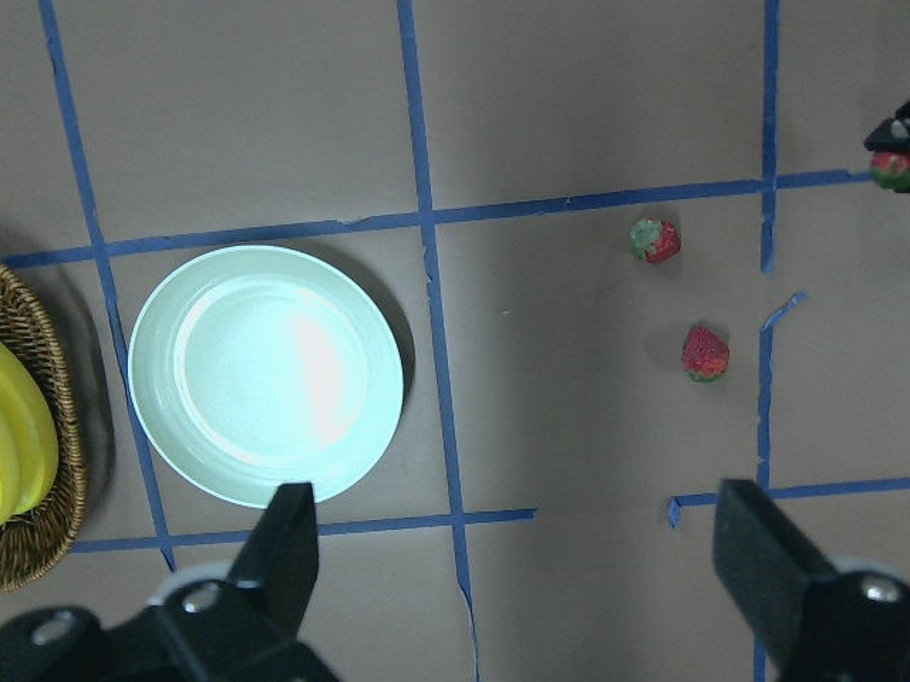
<question>Side offset from my fingertips to the plate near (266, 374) in centimeters? Leave out the unit. Count right as positive.</question>
<answer>-16.7</answer>
<question>How far must the end effector move forward until its tips are level with the plate in centimeters? Leave out the unit.</question>
<answer>32.5</answer>
